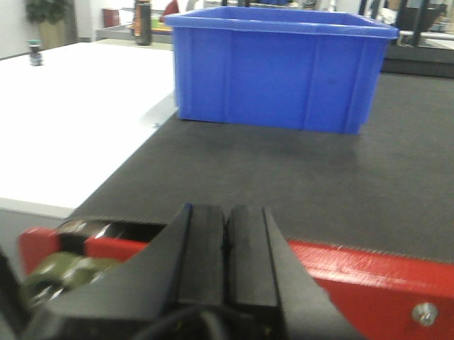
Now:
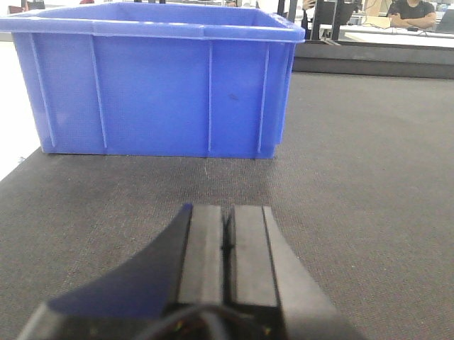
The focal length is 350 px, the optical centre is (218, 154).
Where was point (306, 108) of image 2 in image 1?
[386, 101]
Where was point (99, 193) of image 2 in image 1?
[227, 145]
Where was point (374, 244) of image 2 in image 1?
[443, 194]
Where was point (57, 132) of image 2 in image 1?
[192, 103]
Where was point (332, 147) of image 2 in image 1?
[410, 131]
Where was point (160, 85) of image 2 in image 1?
[274, 70]
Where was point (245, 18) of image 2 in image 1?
[333, 20]
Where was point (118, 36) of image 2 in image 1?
[249, 31]
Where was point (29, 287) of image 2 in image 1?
[200, 189]
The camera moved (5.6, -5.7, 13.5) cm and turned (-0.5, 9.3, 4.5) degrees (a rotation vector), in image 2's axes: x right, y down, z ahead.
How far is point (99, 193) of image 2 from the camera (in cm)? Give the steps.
Match in image 1: (227, 145)
Lens distortion: small
Corrected for the turn = (227, 145) rotated by (0.5, -9.3, -4.5) degrees = (169, 143)
Disparity in x = 169 - 99 = 70 px
Pixels from centre = 169 - 218 = -49 px
Depth = (focal length * move right - pixels from centre * move ahead) / disparity = (350 * 5.6 - (-49) * 13.5) / 70 = (1960 - (-661.5)) / 70 = 2621.5 / 70 = 37.5 cm
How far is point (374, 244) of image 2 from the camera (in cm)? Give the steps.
Match in image 1: (443, 194)
Lens distortion: small
Corrected for the turn = (443, 194) rotated by (0.5, -9.3, -4.5) degrees = (372, 174)
Disparity in y = 174 - 244 = -70 px
Pixels from centre = 174 - 154 = 20 px
Depth = (focal length * move down - pixels from centre * move ahead) / disparity = (350 * (-5.7) - 20 * 13.5) / (-70) = (-1995 - 270) / (-70) = -2265 / (-70) = 32.4 cm
